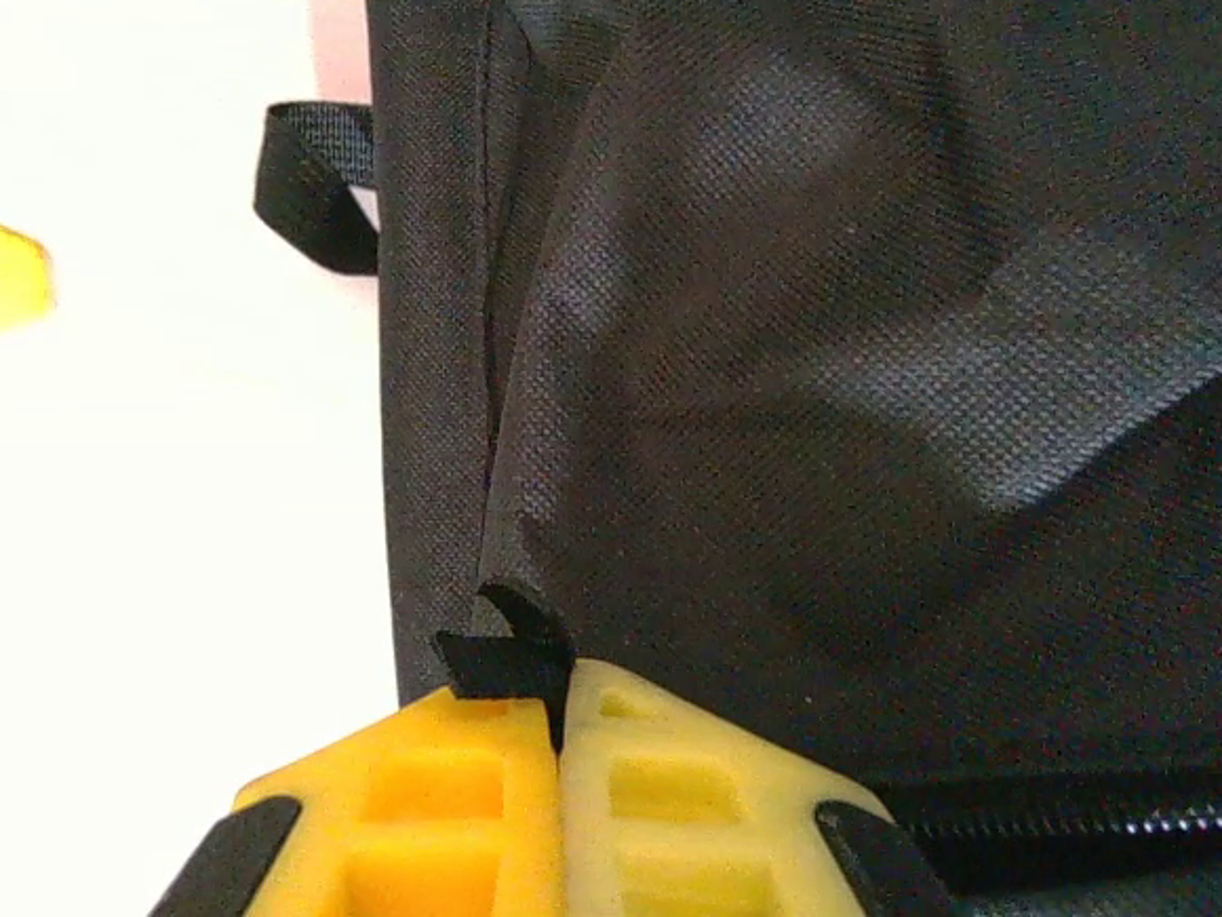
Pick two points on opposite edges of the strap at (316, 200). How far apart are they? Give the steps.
Actual span ~ 4.6 cm
Endpoints: (316, 102), (316, 260)
Span in the image = 260 - 102 = 158 px
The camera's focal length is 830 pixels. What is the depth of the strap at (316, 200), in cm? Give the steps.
Distance from the camera = focal length * actual span / span in the image = 830 * 4.6 / 158 = 24.2 cm
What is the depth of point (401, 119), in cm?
17.1
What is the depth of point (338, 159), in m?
0.238
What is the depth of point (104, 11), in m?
0.304
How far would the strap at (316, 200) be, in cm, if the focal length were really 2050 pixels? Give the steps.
Distance from the camera = focal length * actual span / span in the image = 2050 * 4.6 / 158 = 59.7 cm
